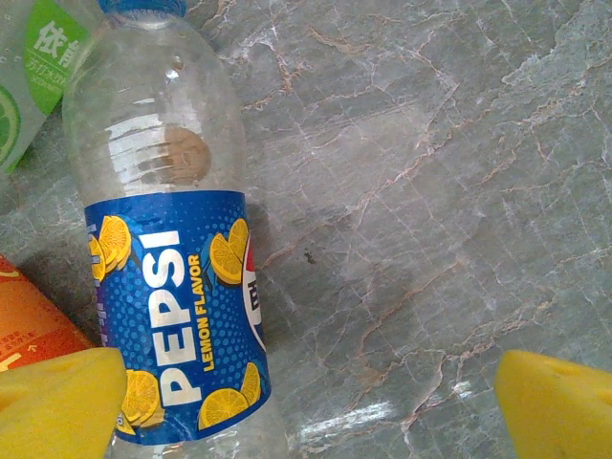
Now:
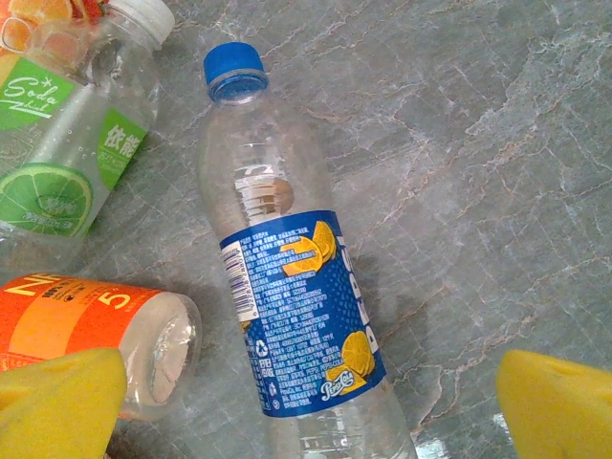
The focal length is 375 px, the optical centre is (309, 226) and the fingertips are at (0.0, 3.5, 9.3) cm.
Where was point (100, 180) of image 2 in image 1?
[31, 98]
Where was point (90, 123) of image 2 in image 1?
[11, 12]
